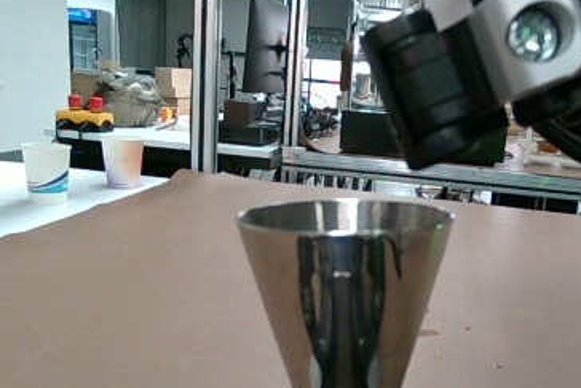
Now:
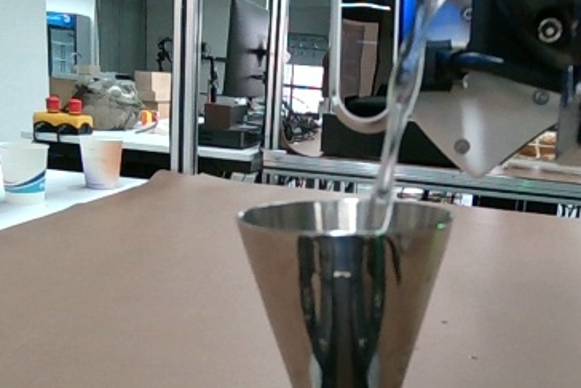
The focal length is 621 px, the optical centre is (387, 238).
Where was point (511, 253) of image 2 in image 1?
[534, 254]
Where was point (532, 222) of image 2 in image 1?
[552, 222]
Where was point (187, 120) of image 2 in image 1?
[207, 116]
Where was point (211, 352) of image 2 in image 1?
[234, 359]
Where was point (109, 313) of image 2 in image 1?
[132, 318]
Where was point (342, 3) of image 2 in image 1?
moved
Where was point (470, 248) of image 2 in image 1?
[491, 249]
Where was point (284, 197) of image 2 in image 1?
[304, 196]
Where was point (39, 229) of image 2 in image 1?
[62, 230]
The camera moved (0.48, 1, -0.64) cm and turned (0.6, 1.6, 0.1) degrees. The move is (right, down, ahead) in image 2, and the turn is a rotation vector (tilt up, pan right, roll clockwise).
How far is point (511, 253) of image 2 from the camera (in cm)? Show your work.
Same point in image 1: (534, 254)
Lens distortion: small
Without the rotation = (534, 254) rotated by (-0.6, -1.6, -0.1) degrees = (516, 260)
Parallax in y = 260 - 253 = 7 px, too small to triangulate
Estimated depth ≈ 85.9 cm
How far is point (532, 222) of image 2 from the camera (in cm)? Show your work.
Same point in image 1: (552, 222)
Lens distortion: small
Without the rotation = (552, 222) rotated by (-0.6, -1.6, -0.1) degrees = (534, 228)
Parallax in y = 228 - 222 = 6 px, too small to triangulate
Estimated depth ≈ 108.9 cm
